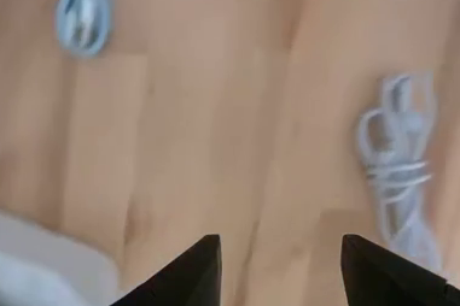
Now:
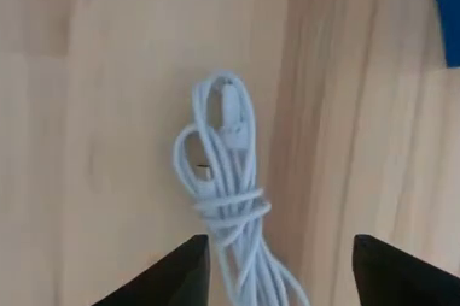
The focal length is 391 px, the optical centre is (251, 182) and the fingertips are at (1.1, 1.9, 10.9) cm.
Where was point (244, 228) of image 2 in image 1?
[410, 190]
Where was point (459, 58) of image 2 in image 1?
out of view
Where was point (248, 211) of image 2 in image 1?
[414, 177]
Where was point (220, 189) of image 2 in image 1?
[395, 159]
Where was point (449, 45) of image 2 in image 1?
out of view
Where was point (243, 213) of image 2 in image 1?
[410, 178]
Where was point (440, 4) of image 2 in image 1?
out of view
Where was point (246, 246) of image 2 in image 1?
[410, 206]
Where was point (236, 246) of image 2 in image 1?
[399, 205]
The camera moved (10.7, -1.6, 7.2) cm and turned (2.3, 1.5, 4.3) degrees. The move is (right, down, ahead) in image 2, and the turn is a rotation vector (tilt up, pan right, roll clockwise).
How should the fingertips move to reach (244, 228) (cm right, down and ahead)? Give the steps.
In image 1: (410, 190)
Lens distortion: small
With the camera's turn undone = (410, 190) rotated by (-2.3, -1.5, -4.3) degrees = (399, 194)
Parallax in x = 399 - 244 = 155 px
Pixels from centre = 399 - 251 = 148 px
Depth = (focal length * move right - pixels from centre * move ahead) / parallax = (391 * 10.7 - 148 * 7.2) / 155 = (4183.7 - 1065.6) / 155 = 3118.1 / 155 = 20.1 cm
Right of the camera = (x - centre x) * depth / focal length = (244 - 251) * 20.1 / 391 = -0.4 cm
Down from the camera = (y - centre y) * depth / focal length = (228 - 182) * 20.1 / 391 = 2.4 cm
Offset = (right, down, depth) - fingertips = (-0.4, 2.4, 20.1) - (1.1, 1.9, 10.9) = (-1.5, 0.5, 9.2) cm
Would the fingertips close on that exact spot? no
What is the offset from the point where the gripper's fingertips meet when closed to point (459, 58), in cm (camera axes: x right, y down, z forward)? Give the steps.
In image 1: out of view, so can't triangulate
Depth by eye ~ 22.7 cm
Right of the camera ~ 12.2 cm
Down from the camera ~ -7.3 cm
Offset = (right, down, depth) - fingertips = (12.2, -7.3, 22.7) - (1.1, 1.9, 10.9) = (11.1, -9.2, 11.8) cm
Would the fingertips close on that exact spot? no
